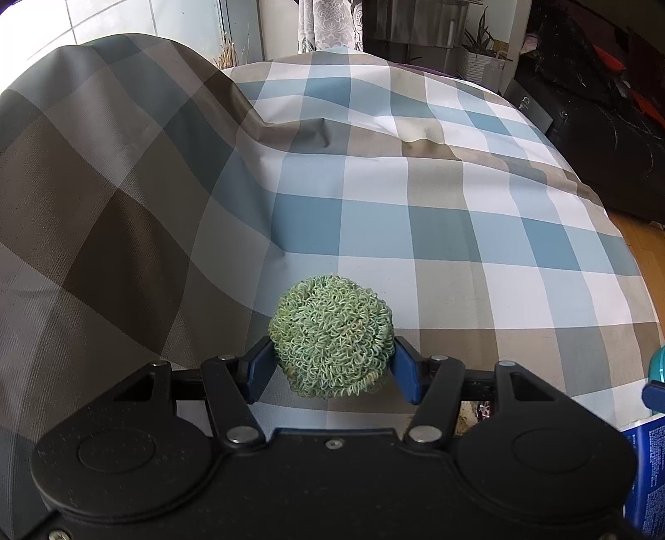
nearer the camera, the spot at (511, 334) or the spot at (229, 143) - The spot at (511, 334).
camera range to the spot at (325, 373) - 12.3 centimetres.
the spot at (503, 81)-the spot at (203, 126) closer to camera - The spot at (203, 126).
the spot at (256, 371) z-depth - 10.8 centimetres.
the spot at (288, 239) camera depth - 26.3 centimetres.
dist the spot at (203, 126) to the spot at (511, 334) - 29.8 centimetres.
